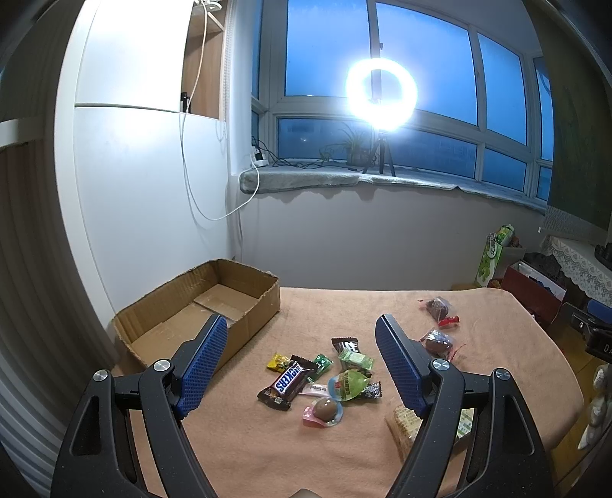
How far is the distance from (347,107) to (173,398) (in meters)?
1.611

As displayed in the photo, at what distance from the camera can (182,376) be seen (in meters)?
0.067

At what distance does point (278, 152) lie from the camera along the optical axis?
1.462m

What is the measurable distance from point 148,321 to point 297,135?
1.396 m

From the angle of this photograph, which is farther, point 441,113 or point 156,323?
point 441,113

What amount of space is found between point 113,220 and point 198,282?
20.9cm

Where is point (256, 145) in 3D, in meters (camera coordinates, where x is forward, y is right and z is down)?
(1.085, -0.226, -0.549)

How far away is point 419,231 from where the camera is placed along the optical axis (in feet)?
2.746

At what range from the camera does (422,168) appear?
4.689 feet

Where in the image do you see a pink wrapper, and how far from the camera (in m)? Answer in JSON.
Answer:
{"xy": [324, 410], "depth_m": 0.225}

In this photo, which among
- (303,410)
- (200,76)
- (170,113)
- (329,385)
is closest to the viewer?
(303,410)

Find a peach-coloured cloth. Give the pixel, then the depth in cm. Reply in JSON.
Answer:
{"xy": [237, 441], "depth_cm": 19.3}

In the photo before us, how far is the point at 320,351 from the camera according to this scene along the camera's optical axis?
13.08 inches

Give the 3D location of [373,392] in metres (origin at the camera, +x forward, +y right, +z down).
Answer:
(0.250, 0.090, 0.172)

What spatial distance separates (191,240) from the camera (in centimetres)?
57.3

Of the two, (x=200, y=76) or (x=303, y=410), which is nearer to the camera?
(x=303, y=410)

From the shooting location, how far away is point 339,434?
0.206 metres

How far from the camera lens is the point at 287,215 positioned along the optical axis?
0.850 meters

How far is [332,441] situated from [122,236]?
0.427m
